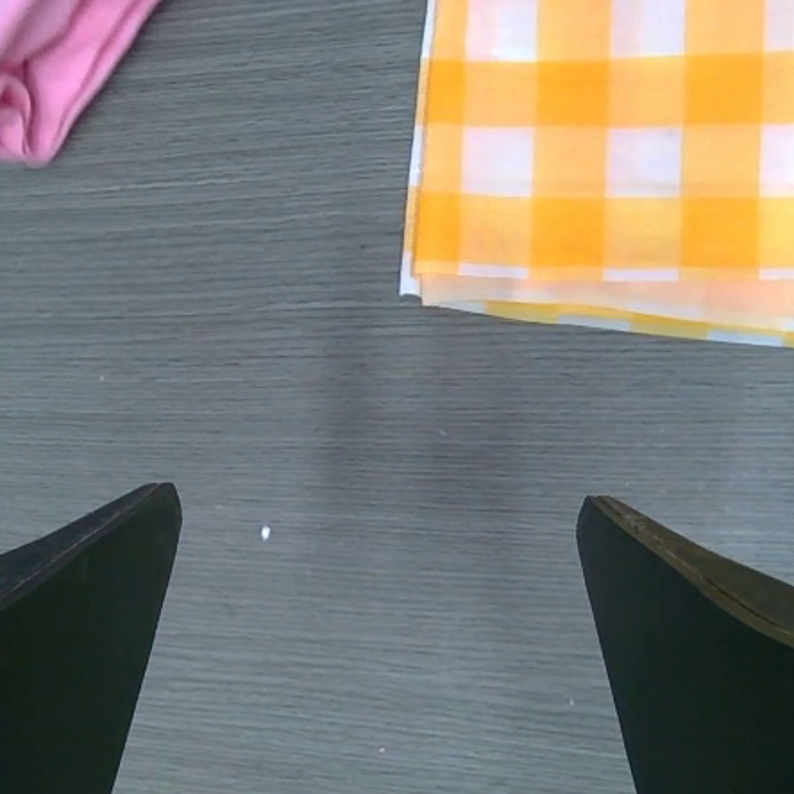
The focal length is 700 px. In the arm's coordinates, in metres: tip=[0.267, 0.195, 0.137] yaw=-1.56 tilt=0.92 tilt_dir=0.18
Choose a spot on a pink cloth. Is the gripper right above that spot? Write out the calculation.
Pink cloth: at (9, 70)
Going straight down, the gripper lands at: (447, 485)
Error right in the picture ≈ -0.167 m
Error up in the picture ≈ 0.160 m
Picture right, in the arm's axes = (cos(yaw), sin(yaw)) = (cos(-1.56), sin(-1.56)) = (0.011, -1.000)
Picture up, in the arm's axes = (-sin(yaw), cos(yaw)) = (1.000, 0.011)
Move = error right · picture right + error up · picture up = -0.167 · (0.011, -1.000) + 0.160 · (1.000, 0.011) = (0.158, 0.169) m
Target = tip + move = (0.267, 0.195) + (0.158, 0.169) = (0.425, 0.364) m
Distance to move = √(0.158² + 0.169²) = 0.231 m
Lined up (within 0.02 m)? 0.231 ≥ 0.02, so no
